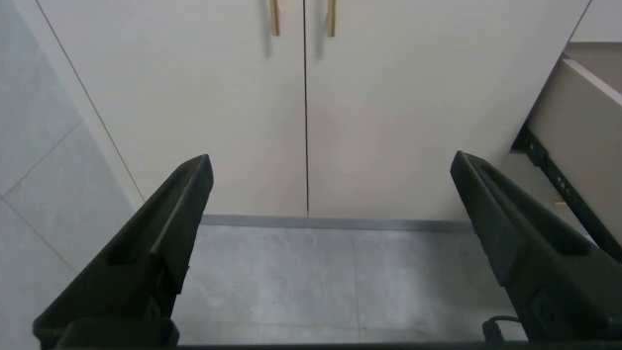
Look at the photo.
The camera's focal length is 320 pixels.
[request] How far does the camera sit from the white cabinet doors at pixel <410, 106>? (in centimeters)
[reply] About 52.7 cm
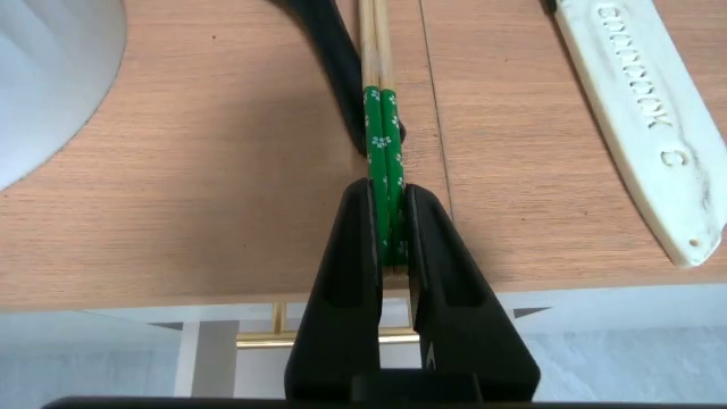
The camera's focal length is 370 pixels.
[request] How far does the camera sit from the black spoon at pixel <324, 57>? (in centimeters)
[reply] About 17.6 cm
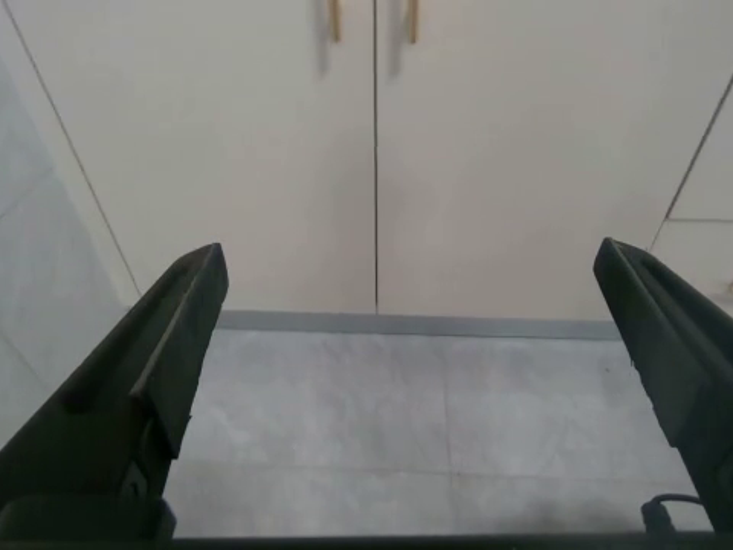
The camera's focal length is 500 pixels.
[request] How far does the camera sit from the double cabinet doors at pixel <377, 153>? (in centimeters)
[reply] About 58.6 cm
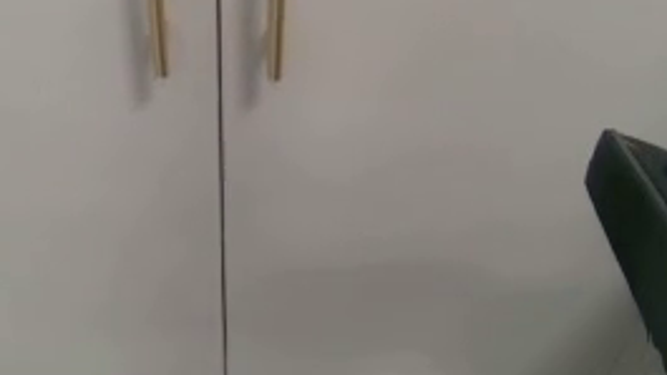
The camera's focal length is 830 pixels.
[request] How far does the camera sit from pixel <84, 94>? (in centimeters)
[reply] About 56.2 cm
